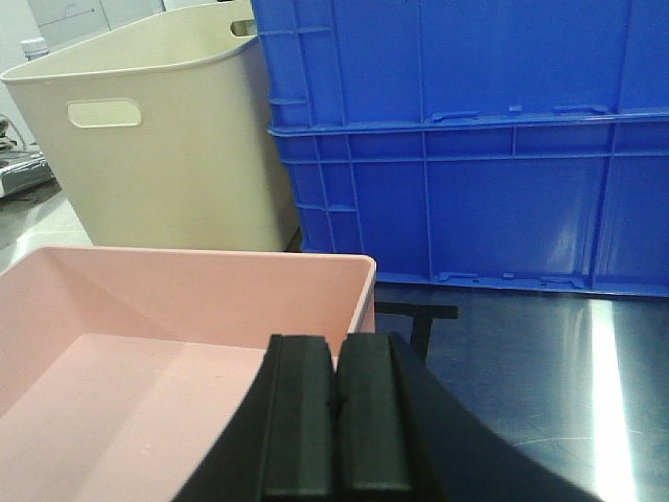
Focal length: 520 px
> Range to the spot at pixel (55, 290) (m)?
0.489 m.
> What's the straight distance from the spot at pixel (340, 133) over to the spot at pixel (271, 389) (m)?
0.370 m.
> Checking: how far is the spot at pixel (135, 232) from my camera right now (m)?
0.549 m.
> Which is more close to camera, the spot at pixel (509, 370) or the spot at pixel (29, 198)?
The spot at pixel (509, 370).
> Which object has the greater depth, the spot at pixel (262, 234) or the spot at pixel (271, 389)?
The spot at pixel (262, 234).
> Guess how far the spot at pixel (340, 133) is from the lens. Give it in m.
0.442 m.
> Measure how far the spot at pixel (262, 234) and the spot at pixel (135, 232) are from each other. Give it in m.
0.136 m.
